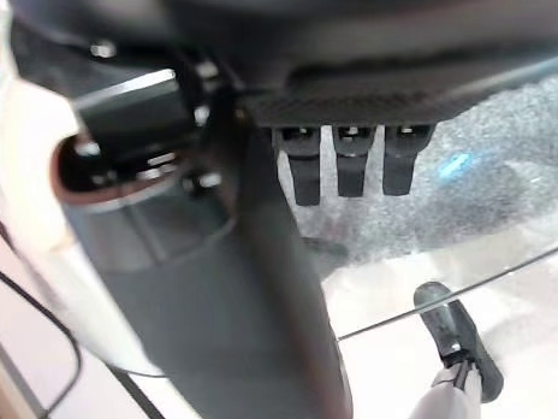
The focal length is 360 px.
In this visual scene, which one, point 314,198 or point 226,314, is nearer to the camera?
point 226,314

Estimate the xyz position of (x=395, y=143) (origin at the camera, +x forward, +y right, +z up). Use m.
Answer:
(0.127, 0.042, 0.024)

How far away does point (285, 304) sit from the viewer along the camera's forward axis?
6.1cm

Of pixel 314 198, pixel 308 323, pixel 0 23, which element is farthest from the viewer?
pixel 0 23

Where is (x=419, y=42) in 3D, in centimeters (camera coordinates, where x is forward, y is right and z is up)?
(4.7, 1.8, 2.2)

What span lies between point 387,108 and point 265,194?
0.091ft

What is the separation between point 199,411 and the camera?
0.073 m

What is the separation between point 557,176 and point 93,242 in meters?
0.586

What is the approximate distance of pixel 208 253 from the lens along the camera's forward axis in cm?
5.1

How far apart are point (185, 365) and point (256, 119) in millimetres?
46

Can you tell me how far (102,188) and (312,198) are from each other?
0.385 ft

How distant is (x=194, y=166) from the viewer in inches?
1.88

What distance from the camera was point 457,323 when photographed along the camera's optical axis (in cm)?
53.0

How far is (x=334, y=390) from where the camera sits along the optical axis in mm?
80

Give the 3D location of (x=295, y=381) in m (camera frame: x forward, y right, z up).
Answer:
(0.069, 0.003, -0.034)

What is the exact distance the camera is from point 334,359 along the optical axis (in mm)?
79

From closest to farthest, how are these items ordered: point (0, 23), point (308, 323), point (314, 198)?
point (308, 323)
point (314, 198)
point (0, 23)

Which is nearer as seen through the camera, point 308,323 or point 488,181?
point 308,323

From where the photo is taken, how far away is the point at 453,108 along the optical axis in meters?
0.064

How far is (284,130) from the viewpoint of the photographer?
0.109 metres

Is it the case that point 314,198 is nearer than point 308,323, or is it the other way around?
point 308,323
